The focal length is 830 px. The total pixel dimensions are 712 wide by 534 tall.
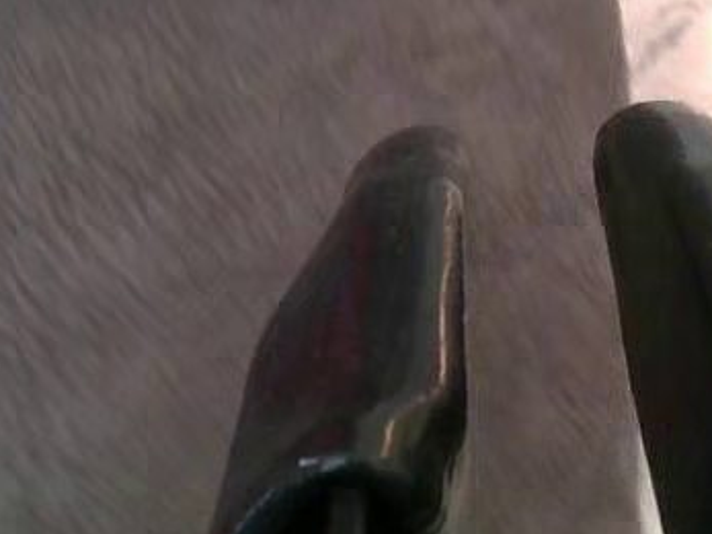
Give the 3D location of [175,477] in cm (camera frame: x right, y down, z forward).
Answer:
(-3.0, 3.4, 14.3)

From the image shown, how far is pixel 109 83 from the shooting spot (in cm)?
16.2

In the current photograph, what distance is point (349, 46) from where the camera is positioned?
16.5 centimetres

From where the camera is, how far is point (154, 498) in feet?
0.47

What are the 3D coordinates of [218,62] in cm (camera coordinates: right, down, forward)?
(-2.7, -4.0, 16.3)

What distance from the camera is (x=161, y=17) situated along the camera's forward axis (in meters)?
0.17

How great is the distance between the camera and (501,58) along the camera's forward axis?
0.17 metres

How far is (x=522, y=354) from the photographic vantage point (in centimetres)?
15.6

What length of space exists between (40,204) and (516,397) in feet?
0.31

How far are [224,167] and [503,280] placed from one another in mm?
57

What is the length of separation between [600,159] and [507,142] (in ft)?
0.23

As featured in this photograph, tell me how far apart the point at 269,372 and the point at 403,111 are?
104 millimetres

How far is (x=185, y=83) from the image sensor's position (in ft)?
0.53

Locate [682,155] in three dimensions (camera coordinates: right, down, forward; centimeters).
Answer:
(3.0, -1.0, 7.4)

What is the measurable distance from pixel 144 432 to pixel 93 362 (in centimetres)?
1.5

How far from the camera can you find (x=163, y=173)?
6.17 inches

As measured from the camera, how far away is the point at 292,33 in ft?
0.54
